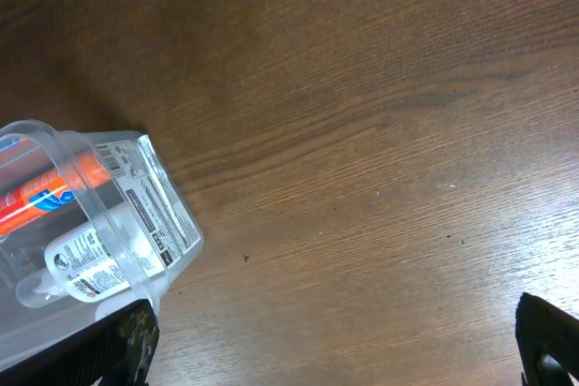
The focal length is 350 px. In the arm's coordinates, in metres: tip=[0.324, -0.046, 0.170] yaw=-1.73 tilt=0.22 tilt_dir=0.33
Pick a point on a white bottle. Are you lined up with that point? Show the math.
White bottle: pixel (82, 273)
Going straight down, the gripper lands at: (347, 182)
Offset right in the picture ≈ -0.209 m
Offset up in the picture ≈ -0.074 m
Picture right, in the arm's axes = (cos(yaw), sin(yaw)) = (cos(-1.73), sin(-1.73)) = (-0.159, -0.987)
Picture up, in the arm's axes = (-sin(yaw), cos(yaw)) = (0.987, -0.159)
Move = offset right × picture right + offset up × picture up = -0.209 × (-0.159, -0.987) + (-0.074) × (0.987, -0.159) = (-0.040, 0.218) m
Target = tip + move = (0.324, -0.046) + (-0.040, 0.218) = (0.284, 0.172) m
Length of the move = √((-0.040)² + 0.218²) = 0.222 m
Lined up (within 0.02 m)? 0.222 ≥ 0.02, so no
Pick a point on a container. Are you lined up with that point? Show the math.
Container: pixel (91, 192)
Going straight down, the gripper lands at: (347, 182)
Offset right in the picture ≈ -0.137 m
Offset up in the picture ≈ 0.010 m, ignoring height (the point only appears below the landing spot because of the viewpoint)
Picture right, in the arm's axes = (cos(yaw), sin(yaw)) = (cos(-1.73), sin(-1.73)) = (-0.159, -0.987)
Picture up, in the arm's axes = (-sin(yaw), cos(yaw)) = (0.987, -0.159)
Move = offset right × picture right + offset up × picture up = -0.137 × (-0.159, -0.987) + 0.010 × (0.987, -0.159) = (0.032, 0.134) m
Target = tip + move = (0.324, -0.046) + (0.032, 0.134) = (0.356, 0.088) m
Length of the move = √(0.032² + 0.134²) = 0.138 m
Lined up (within 0.02 m)? 0.138 ≥ 0.02, so no
